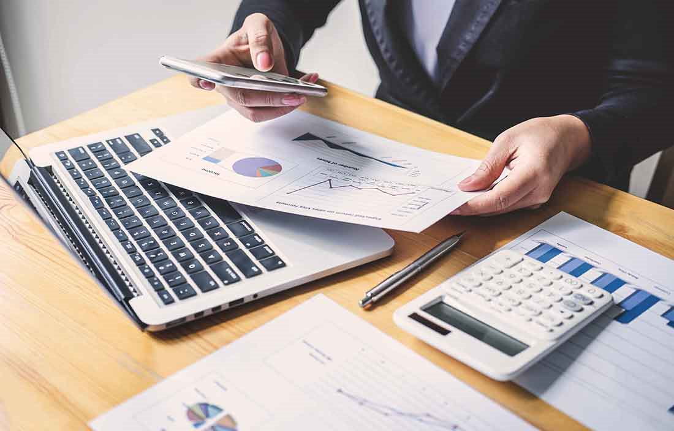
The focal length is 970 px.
Tell me the distance from the camera to the spot at pixel x=307, y=330. ~0.759 m
Compute the depth of the silver pen seen at x=409, y=271 in camera coordinates. ~0.818 m
Work out how far the smartphone seen at x=242, y=76 is from the keyboard key seen at x=222, y=209. ~0.122 m
Depth reading at the laptop keyboard seen at x=166, y=221? ~0.846 m
Find out if the smartphone seen at x=242, y=76 is farther than 1.9 m from the camera
Answer yes or no. no
Does the camera see the keyboard key seen at x=222, y=209 at a greater distance than the white calculator seen at x=503, y=312? Answer yes or no. yes
How far is the spreadsheet printout seen at x=314, y=169 from where the picture was taken? ~0.917 m
Report the depth value at the spot at pixel x=236, y=319. ~0.771 m
